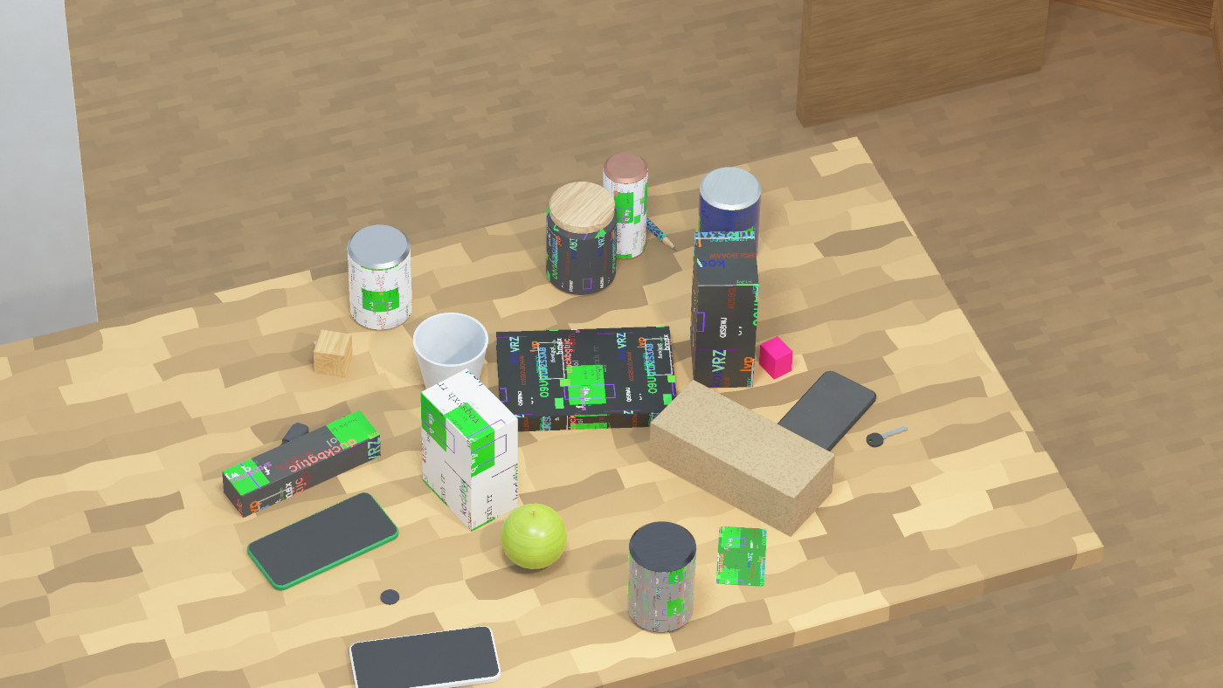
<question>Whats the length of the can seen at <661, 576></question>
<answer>Around 0.4 ft long.</answer>
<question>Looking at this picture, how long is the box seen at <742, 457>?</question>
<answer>Around 0.7 ft long.</answer>
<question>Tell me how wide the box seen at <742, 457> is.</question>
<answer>The box seen at <742, 457>: about 0.3 ft.</answer>
